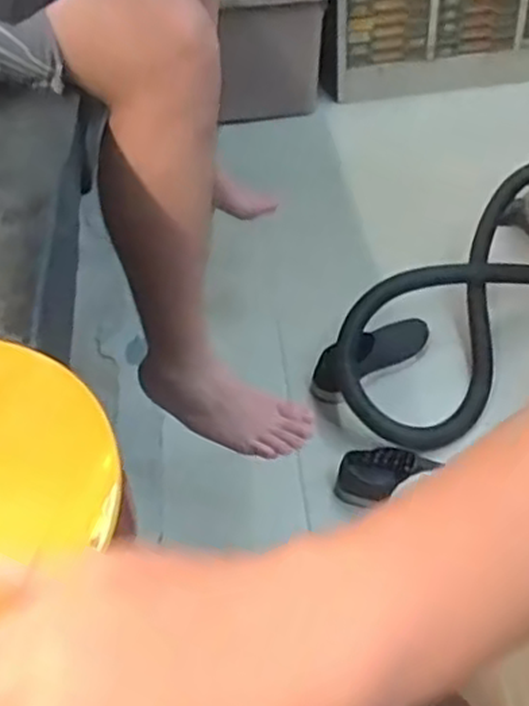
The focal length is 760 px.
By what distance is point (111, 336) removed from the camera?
5.048 feet

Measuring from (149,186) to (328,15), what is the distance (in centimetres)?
148.2

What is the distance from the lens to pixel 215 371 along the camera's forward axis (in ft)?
3.372

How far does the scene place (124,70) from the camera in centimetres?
76.4

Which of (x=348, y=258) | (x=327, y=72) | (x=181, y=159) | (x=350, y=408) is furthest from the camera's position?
(x=327, y=72)

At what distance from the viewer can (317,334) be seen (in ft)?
5.178

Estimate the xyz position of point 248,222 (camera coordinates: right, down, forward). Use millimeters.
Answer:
(-31, -259, 1512)

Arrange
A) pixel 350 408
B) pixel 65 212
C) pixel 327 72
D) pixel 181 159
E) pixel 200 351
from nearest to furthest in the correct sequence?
1. pixel 65 212
2. pixel 181 159
3. pixel 200 351
4. pixel 350 408
5. pixel 327 72

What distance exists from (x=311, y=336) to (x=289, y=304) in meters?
0.082

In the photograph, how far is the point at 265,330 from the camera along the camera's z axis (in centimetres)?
155.8

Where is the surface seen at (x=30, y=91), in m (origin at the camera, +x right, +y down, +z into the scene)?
(-0.239, -0.267, 0.777)

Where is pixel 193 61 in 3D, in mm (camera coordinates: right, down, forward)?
(-73, -299, 782)

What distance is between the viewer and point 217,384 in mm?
1033

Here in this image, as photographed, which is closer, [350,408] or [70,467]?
[70,467]

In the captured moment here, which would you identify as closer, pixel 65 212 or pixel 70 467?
pixel 70 467

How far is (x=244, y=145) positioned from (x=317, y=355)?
0.532 meters

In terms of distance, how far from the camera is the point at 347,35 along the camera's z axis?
2.127 metres

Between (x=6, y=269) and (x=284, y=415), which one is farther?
(x=284, y=415)

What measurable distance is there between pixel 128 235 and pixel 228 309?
2.112ft

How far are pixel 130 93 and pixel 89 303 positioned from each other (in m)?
0.793

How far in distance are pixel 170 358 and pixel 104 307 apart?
0.563 metres

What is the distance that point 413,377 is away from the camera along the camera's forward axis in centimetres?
156.3

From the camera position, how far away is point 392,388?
5.147ft
